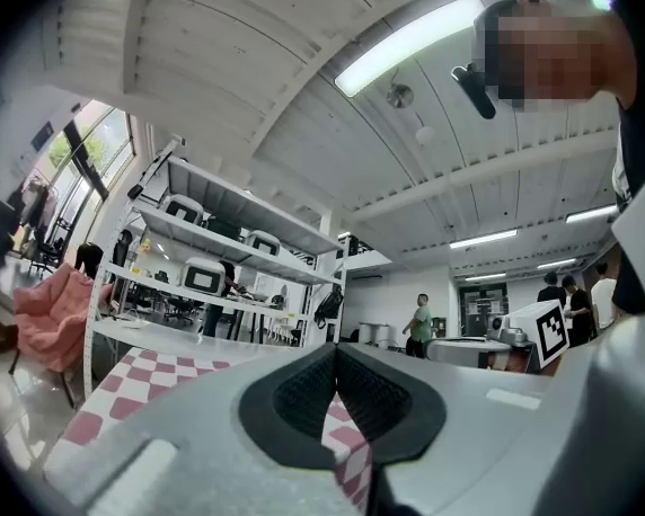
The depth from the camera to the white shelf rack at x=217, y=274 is 1.16 meters.
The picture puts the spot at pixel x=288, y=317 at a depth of 1.37 meters.
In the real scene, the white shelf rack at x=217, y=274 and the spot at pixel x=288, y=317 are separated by 0.65 meters, point to point.
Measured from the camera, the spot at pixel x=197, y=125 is 1.55 meters away.
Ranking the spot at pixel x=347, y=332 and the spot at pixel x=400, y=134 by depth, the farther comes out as the spot at pixel x=347, y=332.
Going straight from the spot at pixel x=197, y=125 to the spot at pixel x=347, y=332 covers 6.65 meters.
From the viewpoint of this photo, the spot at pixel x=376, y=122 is 1.50 meters away.
